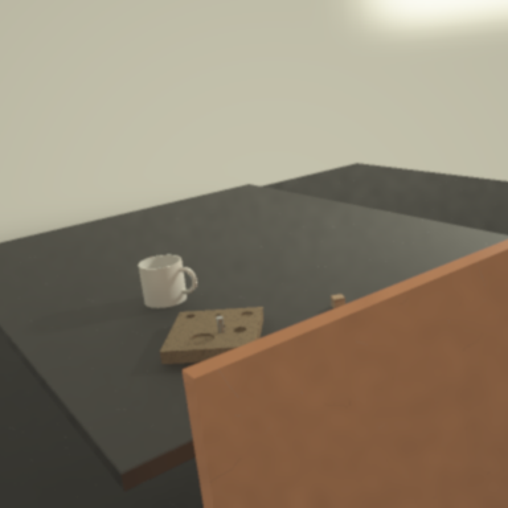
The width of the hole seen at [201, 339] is 5 cm.
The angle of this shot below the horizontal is 18°.
